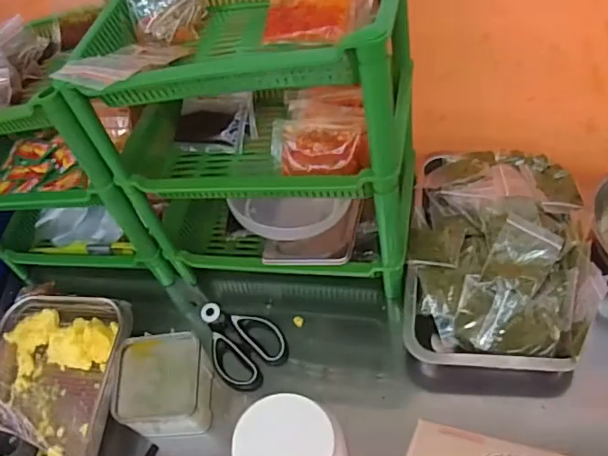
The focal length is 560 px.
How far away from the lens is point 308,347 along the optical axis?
25.67 inches

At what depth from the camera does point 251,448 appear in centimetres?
55.2

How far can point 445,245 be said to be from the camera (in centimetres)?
64.3

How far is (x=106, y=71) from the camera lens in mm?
451

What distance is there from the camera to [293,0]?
1.653 ft

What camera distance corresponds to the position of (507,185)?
65.8 cm

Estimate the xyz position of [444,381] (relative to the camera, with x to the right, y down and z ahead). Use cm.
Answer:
(16.6, 17.8, 62.9)

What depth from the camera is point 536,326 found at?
22.49 inches

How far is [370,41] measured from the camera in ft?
1.297

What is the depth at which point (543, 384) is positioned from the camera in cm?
60.6

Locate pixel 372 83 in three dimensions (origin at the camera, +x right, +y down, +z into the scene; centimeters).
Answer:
(5.0, -11.3, 42.2)
